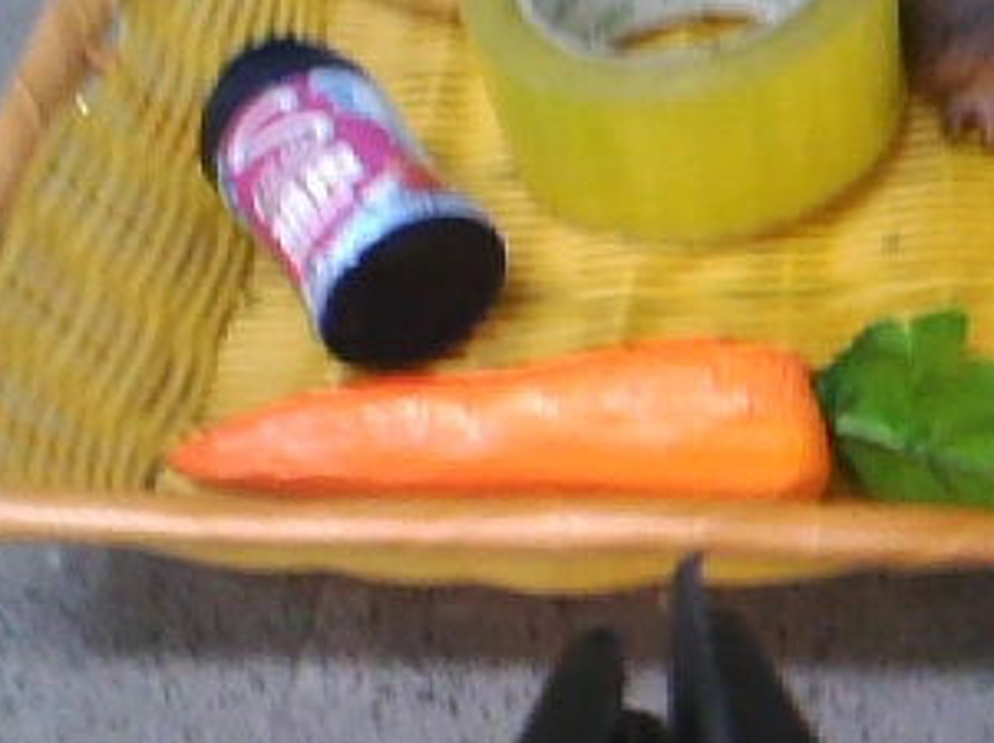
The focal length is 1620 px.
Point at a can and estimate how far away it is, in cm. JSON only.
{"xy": [394, 259], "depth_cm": 35.9}
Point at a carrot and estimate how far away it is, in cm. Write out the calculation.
Location: (688, 421)
Endpoints: (236, 417), (823, 417)
Size in the image = 823 − 236 = 587 px
Physical size ≈ 12.6 cm
Depth = focal length × physical size ÷ size in the image = 1620 × 12.6 ÷ 587 = 34.8 cm
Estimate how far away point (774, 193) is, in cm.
39.6
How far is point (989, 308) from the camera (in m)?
0.394
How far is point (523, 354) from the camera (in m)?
0.389
